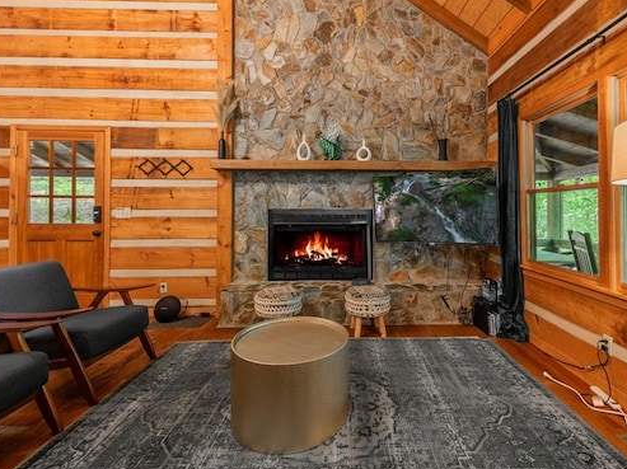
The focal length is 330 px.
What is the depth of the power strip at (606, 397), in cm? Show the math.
Edges: (589, 387), (621, 409)
Real span ≈ 23.5 cm
Span in the image = √((621 − 589)² + (409 − 387)²) = 39 px
Distance = focal length × real span / span in the image = 330 × 23.5 / 39 = 198.8 cm
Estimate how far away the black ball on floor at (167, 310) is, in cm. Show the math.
Edges: (153, 308), (181, 308)
Real span ≈ 29.1 cm
Span in the image = 181 − 153 = 28 px
Distance = focal length × real span / span in the image = 330 × 29.1 / 28 = 343.0 cm
